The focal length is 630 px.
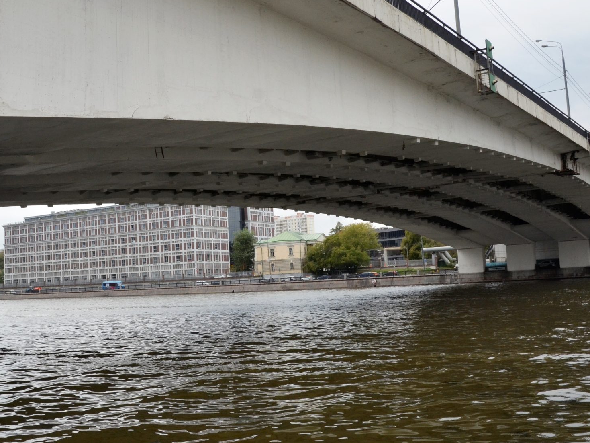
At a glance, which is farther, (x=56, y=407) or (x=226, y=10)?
(x=226, y=10)

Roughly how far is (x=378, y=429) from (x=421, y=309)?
26007mm

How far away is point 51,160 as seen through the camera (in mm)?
18127

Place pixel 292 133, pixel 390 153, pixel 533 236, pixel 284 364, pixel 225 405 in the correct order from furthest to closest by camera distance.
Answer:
pixel 533 236 → pixel 390 153 → pixel 292 133 → pixel 284 364 → pixel 225 405

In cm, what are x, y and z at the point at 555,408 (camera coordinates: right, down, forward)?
(346, 250, 895)

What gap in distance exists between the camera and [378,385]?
11230 mm

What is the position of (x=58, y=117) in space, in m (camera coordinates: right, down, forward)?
(-4.27, -1.88, 10.99)

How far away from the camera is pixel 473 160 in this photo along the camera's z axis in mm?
30494

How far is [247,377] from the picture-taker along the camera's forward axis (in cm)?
1300

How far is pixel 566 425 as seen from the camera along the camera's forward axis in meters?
7.97

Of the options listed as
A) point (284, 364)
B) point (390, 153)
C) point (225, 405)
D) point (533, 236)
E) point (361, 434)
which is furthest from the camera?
point (533, 236)

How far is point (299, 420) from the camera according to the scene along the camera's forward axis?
8786mm

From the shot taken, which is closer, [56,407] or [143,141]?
[56,407]

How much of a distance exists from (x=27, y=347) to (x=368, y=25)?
1634 centimetres

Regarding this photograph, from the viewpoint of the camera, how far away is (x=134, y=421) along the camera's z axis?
926 cm

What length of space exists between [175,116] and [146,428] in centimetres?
682

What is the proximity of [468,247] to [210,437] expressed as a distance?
72.0m

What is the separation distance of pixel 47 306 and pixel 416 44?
66.2m

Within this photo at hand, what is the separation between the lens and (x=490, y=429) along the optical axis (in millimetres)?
7850

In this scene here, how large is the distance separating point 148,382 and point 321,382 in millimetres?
3799

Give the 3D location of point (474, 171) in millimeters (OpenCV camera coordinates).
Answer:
(9958, -2793, 36525)

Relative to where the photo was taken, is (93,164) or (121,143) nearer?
(121,143)

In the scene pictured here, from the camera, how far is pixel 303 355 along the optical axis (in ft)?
53.5
